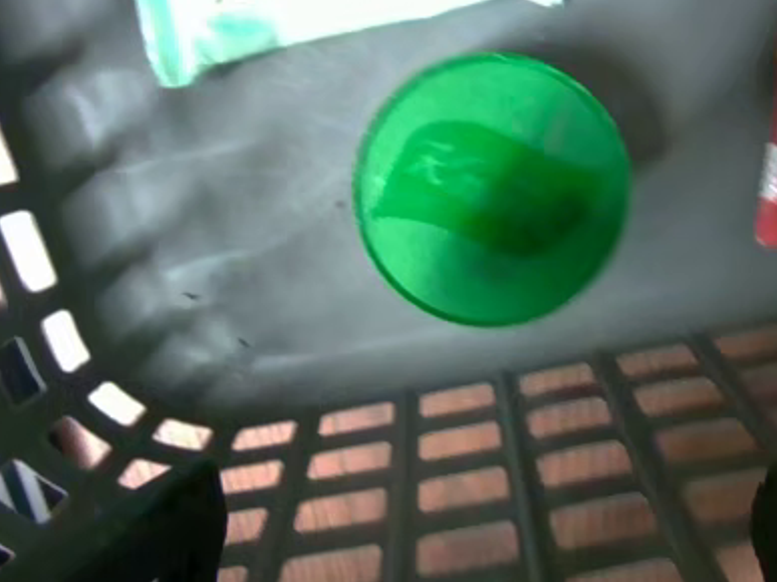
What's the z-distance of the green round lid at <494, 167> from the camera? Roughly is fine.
Approximately 15 cm
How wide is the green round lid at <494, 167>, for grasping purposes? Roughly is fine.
Approximately 6 cm
